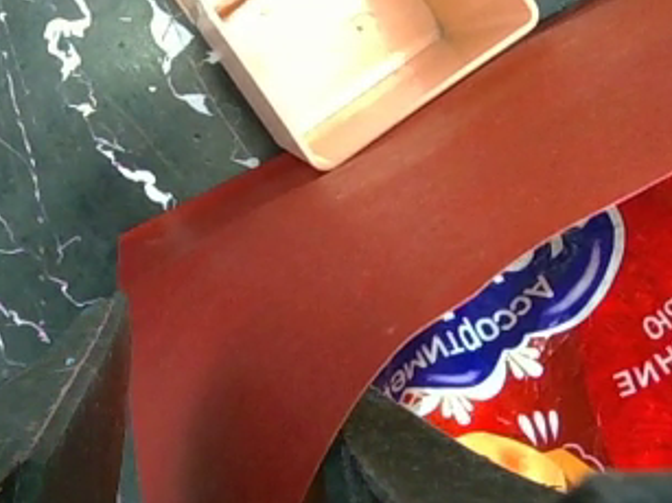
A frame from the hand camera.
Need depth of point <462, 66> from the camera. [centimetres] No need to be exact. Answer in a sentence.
The distance from the camera to point <462, 66> is 28 centimetres.
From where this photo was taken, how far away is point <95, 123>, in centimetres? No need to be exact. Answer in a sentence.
The distance between the lens and point <95, 123> is 34 centimetres.
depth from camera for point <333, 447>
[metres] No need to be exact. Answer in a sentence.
From the viewpoint of this photo, point <333, 447> is 0.09 metres away.
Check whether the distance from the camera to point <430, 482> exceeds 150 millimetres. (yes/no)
no
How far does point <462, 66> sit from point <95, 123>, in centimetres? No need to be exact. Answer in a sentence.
Point <462, 66> lies at a distance from point <95, 123> of about 15 centimetres.
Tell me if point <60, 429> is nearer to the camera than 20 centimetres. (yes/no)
yes
